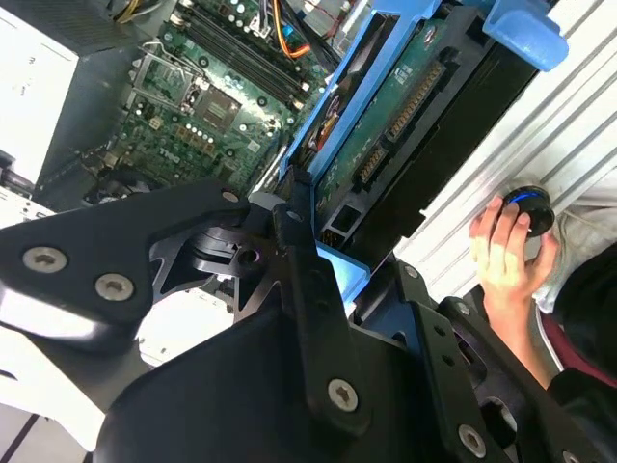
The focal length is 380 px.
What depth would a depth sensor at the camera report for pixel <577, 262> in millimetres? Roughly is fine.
Estimated at 783 mm.
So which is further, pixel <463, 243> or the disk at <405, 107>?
Pixel <463, 243> is deeper.
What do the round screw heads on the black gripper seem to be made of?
They seem to be made of silvery metal.
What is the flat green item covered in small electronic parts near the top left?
A computer circuit board
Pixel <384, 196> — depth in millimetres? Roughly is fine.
About 120 mm from the camera.
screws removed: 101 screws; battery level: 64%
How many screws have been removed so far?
101 screws
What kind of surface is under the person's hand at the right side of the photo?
It is a pale surface with long parallel grooves.
